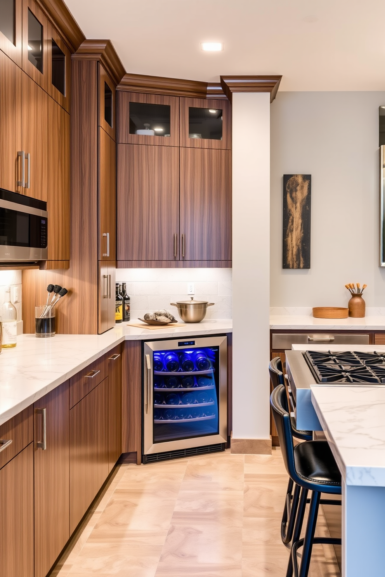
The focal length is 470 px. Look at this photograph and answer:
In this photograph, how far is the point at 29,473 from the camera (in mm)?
1725

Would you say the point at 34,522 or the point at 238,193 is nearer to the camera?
the point at 34,522

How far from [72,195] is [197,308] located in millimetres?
1272

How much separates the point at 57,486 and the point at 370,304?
297 centimetres

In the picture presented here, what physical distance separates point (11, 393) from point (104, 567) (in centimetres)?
106

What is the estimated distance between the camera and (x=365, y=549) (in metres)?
1.00

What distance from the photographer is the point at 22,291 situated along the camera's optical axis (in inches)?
116

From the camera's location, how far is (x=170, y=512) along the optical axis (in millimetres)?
2645

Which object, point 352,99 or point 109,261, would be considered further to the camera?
point 352,99

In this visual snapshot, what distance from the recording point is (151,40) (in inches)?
116

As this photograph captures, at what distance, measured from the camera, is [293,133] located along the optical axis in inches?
157

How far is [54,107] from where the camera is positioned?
2.71 m

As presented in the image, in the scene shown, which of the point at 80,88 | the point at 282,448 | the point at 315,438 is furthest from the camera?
the point at 80,88

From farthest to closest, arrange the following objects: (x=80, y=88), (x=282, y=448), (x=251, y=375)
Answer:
(x=251, y=375) → (x=80, y=88) → (x=282, y=448)

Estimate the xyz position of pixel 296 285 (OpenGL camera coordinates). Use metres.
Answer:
(0.88, 0.02, -4.02)

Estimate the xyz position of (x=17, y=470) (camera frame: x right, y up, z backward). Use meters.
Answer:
(-0.60, -0.63, -1.62)

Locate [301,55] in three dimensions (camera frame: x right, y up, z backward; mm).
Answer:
(731, 1562, -3158)

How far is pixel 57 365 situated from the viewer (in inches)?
83.1

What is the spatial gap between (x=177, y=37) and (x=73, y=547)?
2.92 m

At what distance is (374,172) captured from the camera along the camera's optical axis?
13.1ft

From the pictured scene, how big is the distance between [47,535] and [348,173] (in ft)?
11.3

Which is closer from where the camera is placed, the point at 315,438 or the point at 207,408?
the point at 315,438

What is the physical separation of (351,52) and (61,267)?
2.36m
